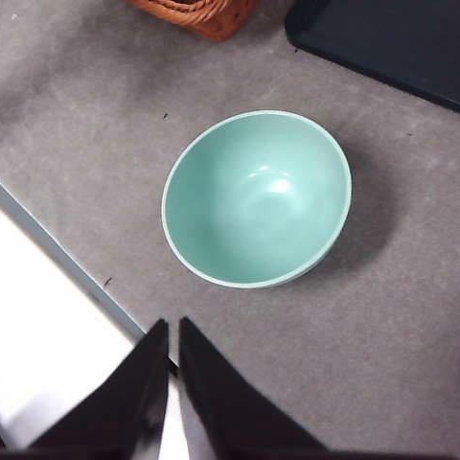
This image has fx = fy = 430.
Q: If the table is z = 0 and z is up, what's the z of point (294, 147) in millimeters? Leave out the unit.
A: 22
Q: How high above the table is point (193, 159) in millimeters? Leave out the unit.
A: 44
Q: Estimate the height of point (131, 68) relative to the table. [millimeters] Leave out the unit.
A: 0
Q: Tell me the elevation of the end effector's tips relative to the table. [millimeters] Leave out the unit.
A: 185
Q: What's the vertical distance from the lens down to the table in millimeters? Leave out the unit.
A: 300
